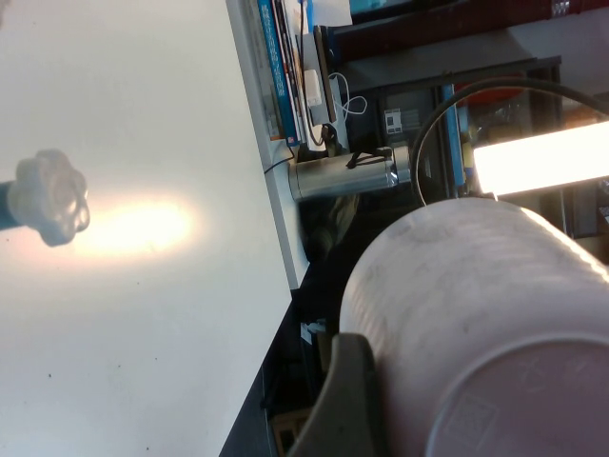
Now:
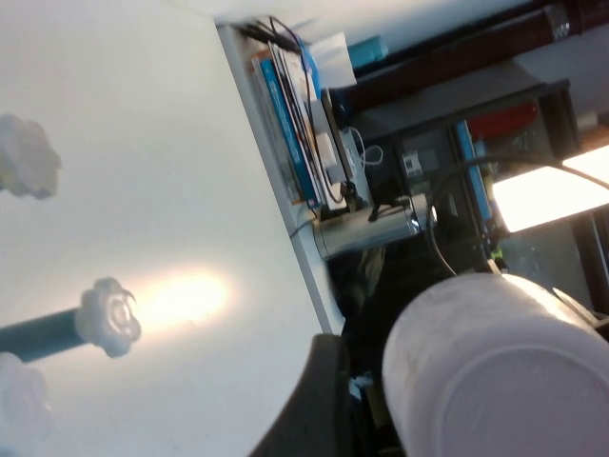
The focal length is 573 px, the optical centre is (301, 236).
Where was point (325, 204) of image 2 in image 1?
[305, 143]
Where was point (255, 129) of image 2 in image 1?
[240, 53]
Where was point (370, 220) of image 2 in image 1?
[348, 166]
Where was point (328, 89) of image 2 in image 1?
[321, 27]
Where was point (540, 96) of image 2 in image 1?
[529, 70]
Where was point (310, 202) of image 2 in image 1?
[290, 139]
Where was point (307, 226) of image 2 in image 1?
[283, 164]
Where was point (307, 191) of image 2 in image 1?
[288, 128]
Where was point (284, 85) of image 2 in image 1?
[278, 12]
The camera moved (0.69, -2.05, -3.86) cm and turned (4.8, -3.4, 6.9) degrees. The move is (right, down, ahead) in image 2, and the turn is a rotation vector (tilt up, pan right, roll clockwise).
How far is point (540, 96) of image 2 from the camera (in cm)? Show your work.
Match in image 1: (529, 70)
Lens distortion: small
With the camera's turn undone = (529, 70) rotated by (-4.8, 3.4, -6.9) degrees = (545, 89)
Disparity in y = 89 - 96 = -7 px, too small to triangulate
Estimated depth ≈ 234.7 cm
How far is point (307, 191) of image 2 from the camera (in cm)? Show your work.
Match in image 1: (288, 128)
Lens distortion: small
With the camera's turn undone = (288, 128) rotated by (-4.8, 3.4, -6.9) degrees = (312, 177)
Disparity in y = 177 - 191 = -14 px
Pixels from centre = 177 - 236 = -59 px
Depth = (focal length × move down - pixels from centre × move ahead) / disparity = (573 × (-2.05) - (-59) × (-3.86)) / (-14) = (-1174.65 - 227.74) / (-14) = -1402.39 / (-14) = 100.2 cm
